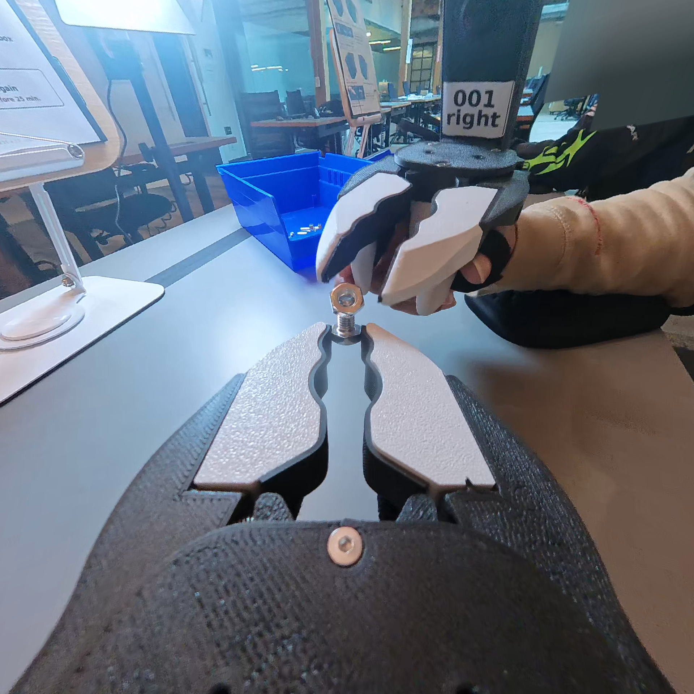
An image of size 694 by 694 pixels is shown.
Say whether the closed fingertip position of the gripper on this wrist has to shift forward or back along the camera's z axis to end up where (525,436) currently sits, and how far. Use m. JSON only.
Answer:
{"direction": "forward", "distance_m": 0.061}

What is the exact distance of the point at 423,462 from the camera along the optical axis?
6.8 centimetres

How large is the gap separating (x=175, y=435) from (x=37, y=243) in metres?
3.357

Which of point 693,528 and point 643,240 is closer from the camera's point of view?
point 693,528

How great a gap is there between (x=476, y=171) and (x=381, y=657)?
193 millimetres

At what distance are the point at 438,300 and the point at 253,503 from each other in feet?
0.435

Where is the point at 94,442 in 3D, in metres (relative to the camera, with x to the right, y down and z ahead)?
(-0.189, 0.072, 0.218)

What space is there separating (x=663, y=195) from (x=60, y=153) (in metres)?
0.544

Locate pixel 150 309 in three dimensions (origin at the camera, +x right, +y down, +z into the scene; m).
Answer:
(-0.242, -0.046, 0.358)

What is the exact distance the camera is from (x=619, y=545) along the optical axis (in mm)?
155

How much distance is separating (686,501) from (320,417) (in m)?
0.234

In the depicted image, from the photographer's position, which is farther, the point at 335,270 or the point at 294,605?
the point at 335,270

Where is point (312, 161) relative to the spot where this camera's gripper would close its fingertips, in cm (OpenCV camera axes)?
(-7.1, -37.5, 45.6)

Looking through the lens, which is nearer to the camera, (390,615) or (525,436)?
(390,615)

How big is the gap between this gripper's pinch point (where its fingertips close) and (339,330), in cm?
1.4

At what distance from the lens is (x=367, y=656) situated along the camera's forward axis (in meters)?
0.039

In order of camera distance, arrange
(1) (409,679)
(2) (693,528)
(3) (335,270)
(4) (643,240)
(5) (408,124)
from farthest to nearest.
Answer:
1. (5) (408,124)
2. (4) (643,240)
3. (2) (693,528)
4. (3) (335,270)
5. (1) (409,679)

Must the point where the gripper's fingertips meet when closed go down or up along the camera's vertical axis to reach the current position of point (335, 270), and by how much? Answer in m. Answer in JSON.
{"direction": "up", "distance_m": 0.026}

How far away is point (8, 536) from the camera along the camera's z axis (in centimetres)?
17.2

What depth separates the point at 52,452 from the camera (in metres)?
0.213

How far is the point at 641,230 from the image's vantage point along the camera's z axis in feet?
0.806

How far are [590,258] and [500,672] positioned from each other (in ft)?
1.009

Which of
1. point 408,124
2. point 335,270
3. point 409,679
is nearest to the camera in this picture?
point 409,679

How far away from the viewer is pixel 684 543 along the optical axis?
15.4 cm

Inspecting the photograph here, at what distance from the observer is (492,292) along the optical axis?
0.290 meters

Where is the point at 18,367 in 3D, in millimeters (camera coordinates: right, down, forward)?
(-315, 20, 280)

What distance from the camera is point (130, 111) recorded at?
3.386 meters
